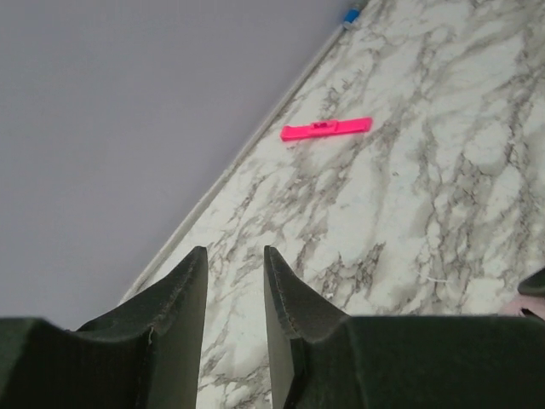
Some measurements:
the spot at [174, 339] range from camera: 8 centimetres
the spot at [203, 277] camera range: 13 centimetres
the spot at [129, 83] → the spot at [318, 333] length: 57 centimetres
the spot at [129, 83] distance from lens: 55 centimetres
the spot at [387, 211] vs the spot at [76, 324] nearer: the spot at [387, 211]
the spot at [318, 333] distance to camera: 7 centimetres
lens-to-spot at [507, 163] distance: 43 centimetres
